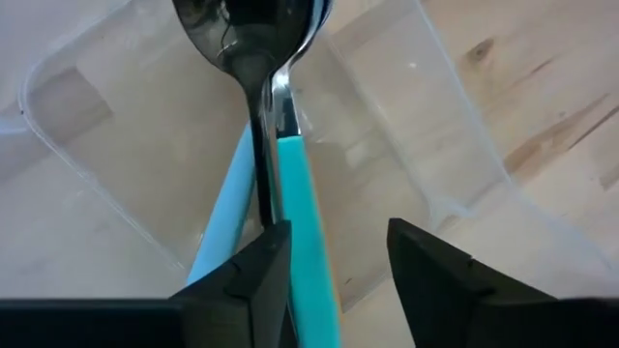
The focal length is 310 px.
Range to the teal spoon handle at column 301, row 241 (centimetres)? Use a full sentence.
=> Seen from the camera, the teal spoon handle at column 301, row 241 lies at a depth of 11.5 cm.
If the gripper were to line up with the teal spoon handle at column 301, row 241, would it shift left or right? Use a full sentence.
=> The lateral correction needed for the teal spoon handle at column 301, row 241 is to the left.
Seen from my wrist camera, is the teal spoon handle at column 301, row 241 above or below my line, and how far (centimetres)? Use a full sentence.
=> For the arm to point straight at the teal spoon handle at column 301, row 241, its up/down shift in the gripper's own frame is 0.6 cm down.
